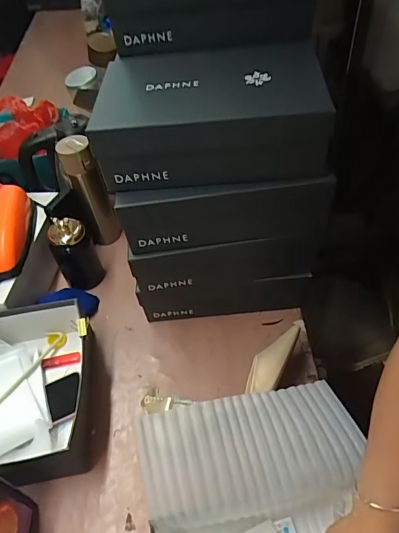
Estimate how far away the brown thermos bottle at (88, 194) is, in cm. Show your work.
Opposite edges: (67, 136), (109, 244)
Actual size: about 23.6 cm
Apparent size = sqrt((109 - 67)^2 + (244 - 136)^2) = 116 px
Focal length: about 420 px
Depth = focal length * actual size / apparent size = 420 * 23.6 / 116 = 85.4 cm
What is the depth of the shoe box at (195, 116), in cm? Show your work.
Opposite edges: (86, 132), (334, 110)
Actual size: about 35.4 cm
Apparent size = sqrt((334 - 86)^2 + (132 - 110)^2) = 249 px
Depth = focal length * actual size / apparent size = 420 * 35.4 / 249 = 59.7 cm
